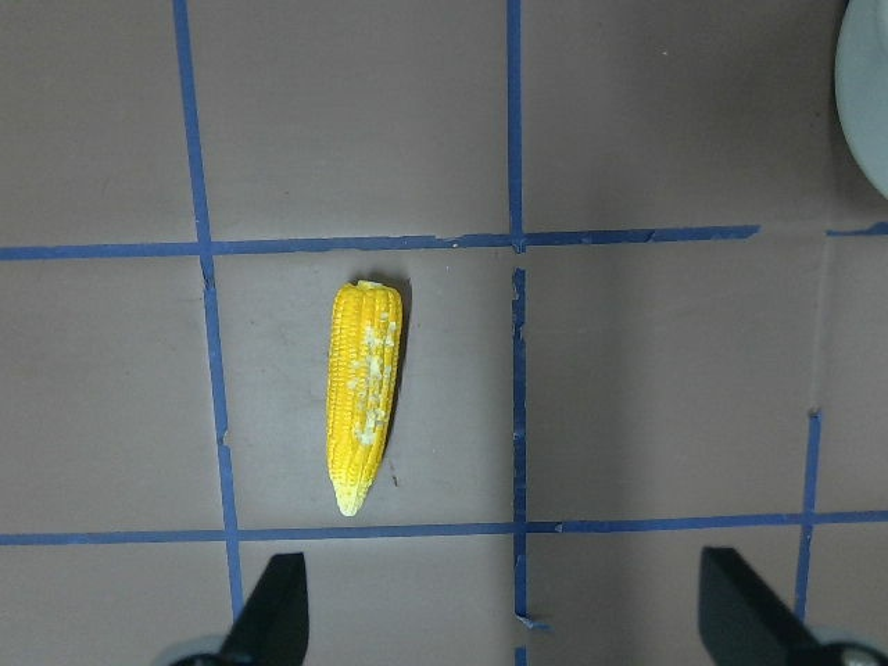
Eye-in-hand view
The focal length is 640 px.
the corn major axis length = 18.5 centimeters
